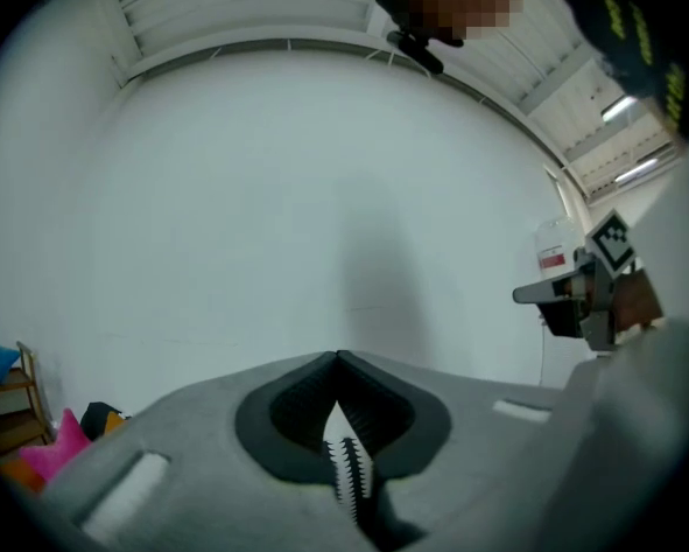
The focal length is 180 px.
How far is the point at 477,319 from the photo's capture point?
1.794 feet

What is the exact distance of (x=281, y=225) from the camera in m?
0.463

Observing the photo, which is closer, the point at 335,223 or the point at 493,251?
the point at 335,223

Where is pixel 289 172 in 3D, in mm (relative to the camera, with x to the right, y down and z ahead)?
(-173, -331, 494)

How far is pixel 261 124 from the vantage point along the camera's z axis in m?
0.503

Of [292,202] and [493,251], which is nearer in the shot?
[292,202]

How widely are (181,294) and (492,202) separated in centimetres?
128.4

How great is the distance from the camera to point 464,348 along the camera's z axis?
51.7 cm

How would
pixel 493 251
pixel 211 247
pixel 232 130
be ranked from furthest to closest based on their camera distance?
pixel 493 251
pixel 232 130
pixel 211 247

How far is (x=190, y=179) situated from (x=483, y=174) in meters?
1.296

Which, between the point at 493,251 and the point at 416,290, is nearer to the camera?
the point at 416,290

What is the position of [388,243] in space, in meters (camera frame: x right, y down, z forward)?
(0.134, -0.098, 0.519)

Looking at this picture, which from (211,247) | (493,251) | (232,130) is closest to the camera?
(211,247)

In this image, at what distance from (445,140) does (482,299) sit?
78.8 centimetres

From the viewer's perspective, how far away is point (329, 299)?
457mm

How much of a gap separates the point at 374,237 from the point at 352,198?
5.57 inches

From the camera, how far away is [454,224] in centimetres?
59.1

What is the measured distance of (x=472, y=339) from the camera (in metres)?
0.529

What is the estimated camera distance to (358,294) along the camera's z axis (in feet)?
1.556

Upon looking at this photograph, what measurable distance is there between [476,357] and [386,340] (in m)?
0.379

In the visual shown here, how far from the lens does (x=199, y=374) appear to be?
0.353 metres

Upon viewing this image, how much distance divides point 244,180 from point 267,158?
113 mm

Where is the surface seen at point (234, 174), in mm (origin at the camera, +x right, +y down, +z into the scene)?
(-349, -323, 456)
